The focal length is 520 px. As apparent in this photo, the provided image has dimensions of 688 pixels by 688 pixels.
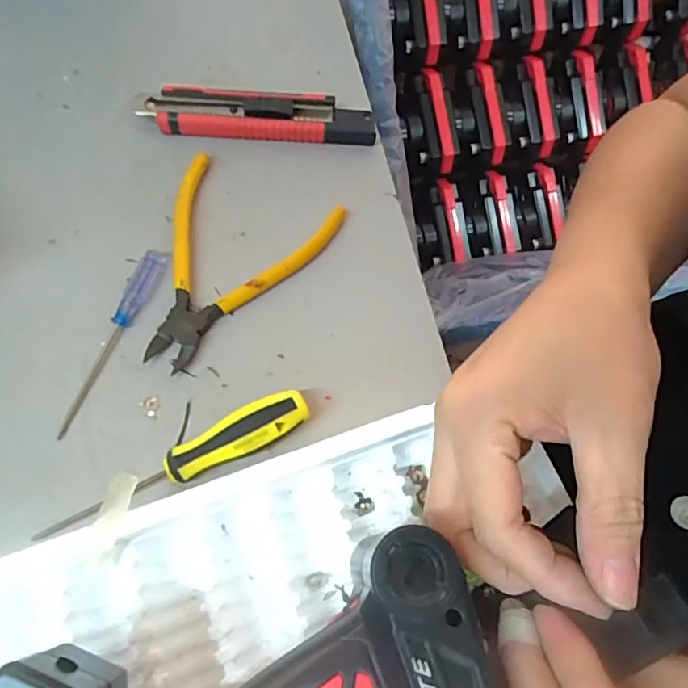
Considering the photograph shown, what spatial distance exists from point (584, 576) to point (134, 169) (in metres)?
0.354

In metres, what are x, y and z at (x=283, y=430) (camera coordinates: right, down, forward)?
(-0.033, 0.046, 0.280)

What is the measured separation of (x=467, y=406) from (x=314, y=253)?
0.615 ft

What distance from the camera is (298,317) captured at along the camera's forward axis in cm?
32.2

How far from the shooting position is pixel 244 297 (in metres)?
0.320

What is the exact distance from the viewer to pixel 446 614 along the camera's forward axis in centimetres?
16.4

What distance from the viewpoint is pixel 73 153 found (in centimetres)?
36.3

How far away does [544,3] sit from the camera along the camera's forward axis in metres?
0.721

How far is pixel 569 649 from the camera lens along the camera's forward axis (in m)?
0.171

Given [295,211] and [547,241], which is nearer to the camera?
[295,211]

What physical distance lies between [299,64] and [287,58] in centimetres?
1.6

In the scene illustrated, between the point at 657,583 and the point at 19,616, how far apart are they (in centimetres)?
26.2

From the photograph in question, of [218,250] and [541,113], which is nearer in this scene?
[218,250]

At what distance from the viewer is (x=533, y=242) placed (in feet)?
2.609

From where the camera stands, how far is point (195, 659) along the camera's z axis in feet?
0.809

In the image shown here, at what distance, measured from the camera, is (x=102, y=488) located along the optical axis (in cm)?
27.9

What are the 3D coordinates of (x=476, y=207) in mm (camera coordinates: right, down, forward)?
(199, -205, 783)

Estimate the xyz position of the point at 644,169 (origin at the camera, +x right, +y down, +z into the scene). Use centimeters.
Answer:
(15.5, -9.0, 26.8)

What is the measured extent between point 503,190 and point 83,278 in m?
0.614

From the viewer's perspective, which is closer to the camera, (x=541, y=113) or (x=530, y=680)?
(x=530, y=680)

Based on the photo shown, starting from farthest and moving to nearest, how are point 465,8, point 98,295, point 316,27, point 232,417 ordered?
point 465,8, point 316,27, point 98,295, point 232,417

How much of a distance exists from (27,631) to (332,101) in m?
0.360

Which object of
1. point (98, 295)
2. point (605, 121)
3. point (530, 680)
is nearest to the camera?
point (530, 680)
